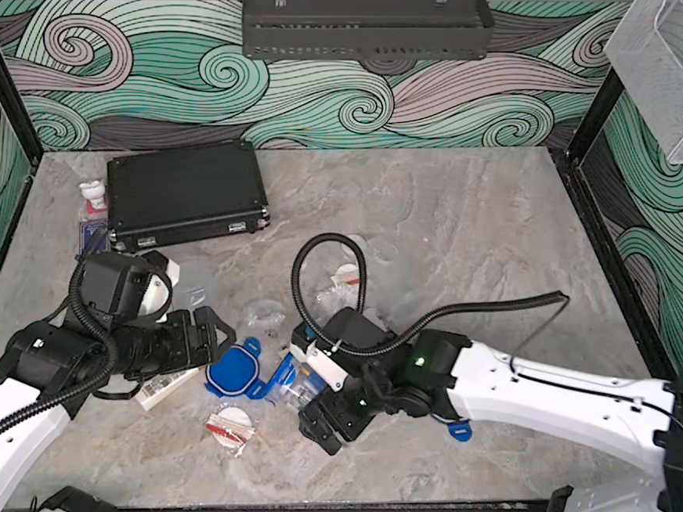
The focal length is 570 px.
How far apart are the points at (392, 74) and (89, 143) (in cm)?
67.0
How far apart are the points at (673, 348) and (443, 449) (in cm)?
47.0
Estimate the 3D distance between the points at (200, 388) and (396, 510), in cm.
33.6
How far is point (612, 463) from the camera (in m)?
0.83
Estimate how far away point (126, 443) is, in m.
0.85
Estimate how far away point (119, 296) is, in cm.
57.3
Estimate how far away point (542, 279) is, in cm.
102.9
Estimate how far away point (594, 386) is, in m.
0.48
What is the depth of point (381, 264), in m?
1.05
